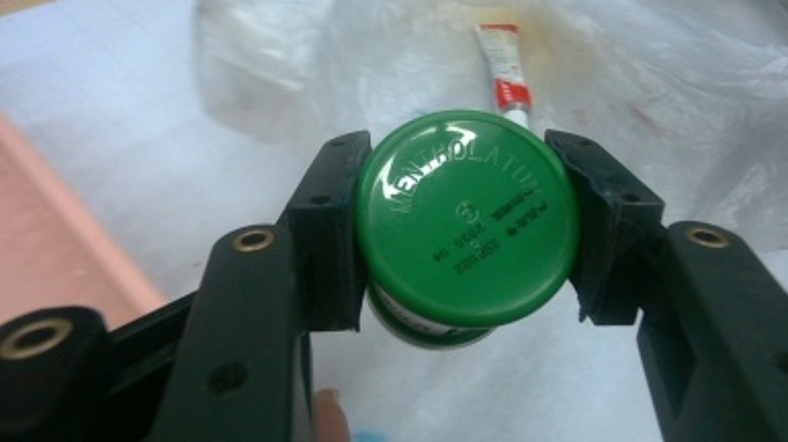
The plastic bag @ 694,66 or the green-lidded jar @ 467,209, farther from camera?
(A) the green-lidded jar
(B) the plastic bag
B
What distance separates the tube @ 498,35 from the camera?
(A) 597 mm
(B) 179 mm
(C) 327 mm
C
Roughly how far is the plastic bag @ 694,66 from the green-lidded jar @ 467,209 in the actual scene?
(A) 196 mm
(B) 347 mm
B
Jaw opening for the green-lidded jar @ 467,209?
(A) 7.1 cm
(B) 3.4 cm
B
